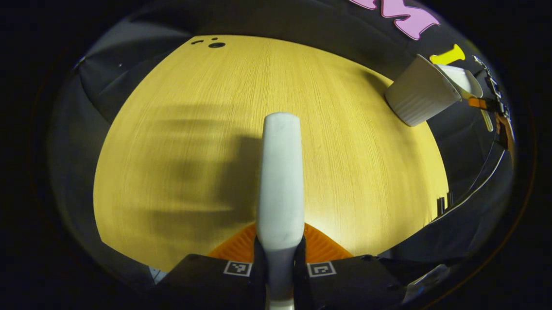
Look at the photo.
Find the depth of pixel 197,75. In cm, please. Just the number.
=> 28.2
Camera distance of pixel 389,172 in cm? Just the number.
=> 28.2
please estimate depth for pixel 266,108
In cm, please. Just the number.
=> 27.9
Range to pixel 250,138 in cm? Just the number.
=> 24.5
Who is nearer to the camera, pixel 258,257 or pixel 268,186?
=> pixel 258,257
